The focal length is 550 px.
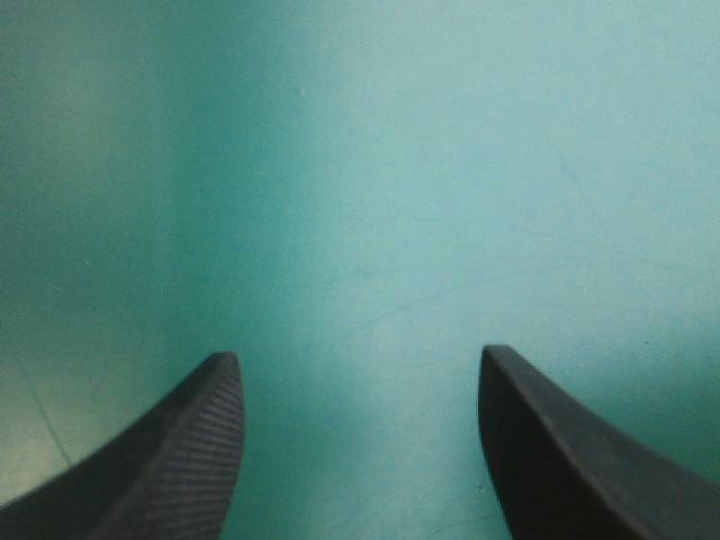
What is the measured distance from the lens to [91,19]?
298mm

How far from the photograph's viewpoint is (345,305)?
0.276 m

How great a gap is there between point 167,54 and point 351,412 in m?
0.209

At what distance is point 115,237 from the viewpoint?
0.272 m

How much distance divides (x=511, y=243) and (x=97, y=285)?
0.680ft

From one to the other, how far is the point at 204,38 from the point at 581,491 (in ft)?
0.964

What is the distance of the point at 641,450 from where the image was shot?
0.252 ft

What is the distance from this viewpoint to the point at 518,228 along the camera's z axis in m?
0.296

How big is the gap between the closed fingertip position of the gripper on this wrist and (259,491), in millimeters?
160

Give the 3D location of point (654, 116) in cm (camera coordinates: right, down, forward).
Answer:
(17.2, -7.2, 32.3)

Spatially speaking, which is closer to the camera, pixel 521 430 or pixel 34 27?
pixel 521 430

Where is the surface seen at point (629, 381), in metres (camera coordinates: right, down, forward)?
(0.138, 0.070, 0.282)

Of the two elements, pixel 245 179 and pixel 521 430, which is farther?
pixel 245 179

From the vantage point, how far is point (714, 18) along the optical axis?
1.130 feet

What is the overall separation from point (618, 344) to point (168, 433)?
10.24 inches

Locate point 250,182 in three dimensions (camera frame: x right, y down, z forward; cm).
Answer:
(-5.4, -3.1, 28.6)

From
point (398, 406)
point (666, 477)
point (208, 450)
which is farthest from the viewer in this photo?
point (398, 406)

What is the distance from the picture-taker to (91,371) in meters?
0.256

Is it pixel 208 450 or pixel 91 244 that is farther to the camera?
pixel 91 244

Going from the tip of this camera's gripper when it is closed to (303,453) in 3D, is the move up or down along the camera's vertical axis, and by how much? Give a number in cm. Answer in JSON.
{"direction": "down", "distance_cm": 6.6}

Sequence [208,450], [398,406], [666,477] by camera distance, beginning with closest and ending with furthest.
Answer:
[666,477], [208,450], [398,406]

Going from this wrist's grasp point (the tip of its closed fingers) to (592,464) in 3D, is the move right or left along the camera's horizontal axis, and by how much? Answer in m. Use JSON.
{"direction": "right", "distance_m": 0.029}

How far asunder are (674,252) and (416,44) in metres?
0.182

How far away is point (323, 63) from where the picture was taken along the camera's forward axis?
30.7 cm

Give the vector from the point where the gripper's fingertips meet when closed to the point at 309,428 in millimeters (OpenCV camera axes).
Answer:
(-23, 55, 140)

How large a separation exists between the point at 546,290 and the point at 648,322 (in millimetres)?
56

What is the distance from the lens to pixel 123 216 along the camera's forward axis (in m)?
0.274
